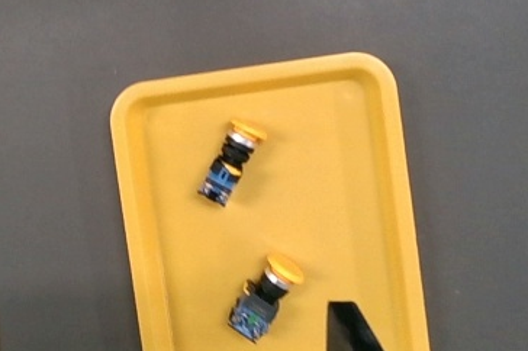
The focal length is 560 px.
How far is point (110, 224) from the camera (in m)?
0.572
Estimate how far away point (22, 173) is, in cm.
58.2
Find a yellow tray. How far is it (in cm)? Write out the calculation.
Location: (321, 197)
Edge pixels: (131, 264), (413, 225)
Size in the image = √((413 - 131)² + (264 - 225)²) = 285 px
Real size ≈ 26.4 cm
Distance = focal length × real size / size in the image = 560 × 26.4 / 285 = 51.9 cm
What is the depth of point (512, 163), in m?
0.519
